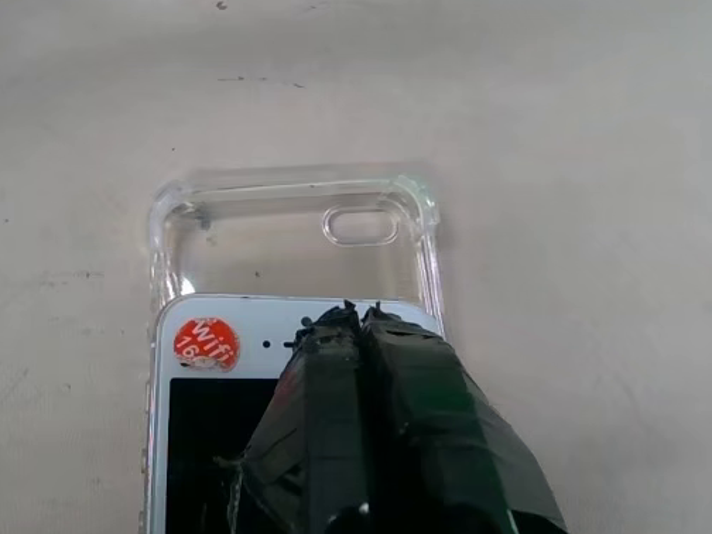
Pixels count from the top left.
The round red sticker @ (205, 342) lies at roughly 0.09 meters from the camera.
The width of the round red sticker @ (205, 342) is 0.01 meters.
